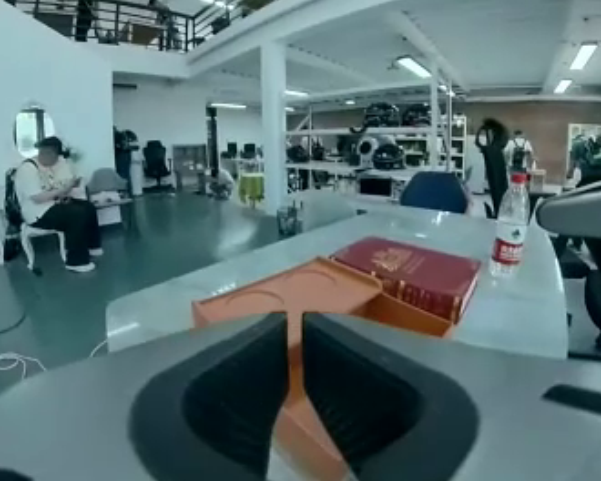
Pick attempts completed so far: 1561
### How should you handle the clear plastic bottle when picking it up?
Grip gently and keep it upright

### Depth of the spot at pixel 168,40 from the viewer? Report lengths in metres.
The camera is 3.87 metres from the spot at pixel 168,40.

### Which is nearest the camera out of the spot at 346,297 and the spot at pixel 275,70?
The spot at 346,297, I think.

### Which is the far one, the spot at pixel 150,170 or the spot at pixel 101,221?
The spot at pixel 150,170 lies farther out.

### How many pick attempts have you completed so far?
I have completed 1561 pick attempts so far.

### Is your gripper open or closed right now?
My gripper is nearly closed, with just a narrow gap between the fingers.

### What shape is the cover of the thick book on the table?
Rectangular

